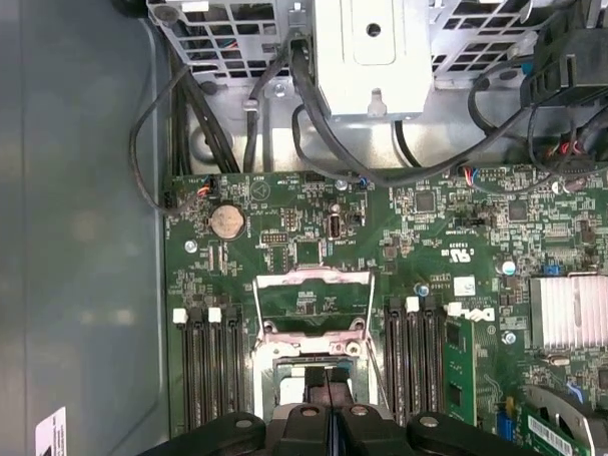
> Quick sanity check: the point at x=321, y=43 more than 10 cm out from the camera?
Yep.
> need distance the point at x=289, y=112 to the point at x=152, y=387
Answer in centimeters. Roughly is fine. Reply in plain English.
The point at x=289, y=112 and the point at x=152, y=387 sit about 19 cm from each other.
> Quick one: depth of the point at x=152, y=387? Answer in centimeters. Roughly is fine. Reply in plain English.
From where the picture was taken, the point at x=152, y=387 is about 22 cm away.
> How far does the camera sit from the point at x=289, y=112? Answer in centimeters. Roughly is fine. Reply in plain English.
From the viewpoint of this photo, the point at x=289, y=112 is 26 cm away.
> What is the distance between the camera and the point at x=569, y=421? Answer in centimeters. Roughly is fine. Reply in plain English.
The range from the camera to the point at x=569, y=421 is 19 cm.
> What's nearer the camera in this picture, the point at x=191, y=42 or the point at x=407, y=86? Reply in plain English.
Looking at the point at x=191, y=42 and the point at x=407, y=86, the camera sits closer to the point at x=407, y=86.
> Let me know the depth of the point at x=427, y=57. Answer in centimeters. Roughly is fine. Reply in plain English.
Seen from the camera, the point at x=427, y=57 lies at a depth of 17 cm.
